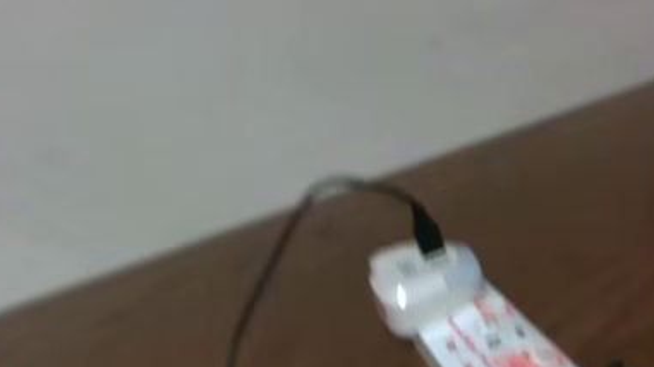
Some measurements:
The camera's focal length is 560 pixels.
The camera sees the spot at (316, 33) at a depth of 23.2 in.
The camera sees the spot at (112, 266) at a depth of 23.8 in.
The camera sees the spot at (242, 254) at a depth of 22.6 in.
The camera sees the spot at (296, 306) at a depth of 18.2 in.
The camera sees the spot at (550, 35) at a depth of 25.6 in.
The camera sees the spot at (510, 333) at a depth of 12.9 in.
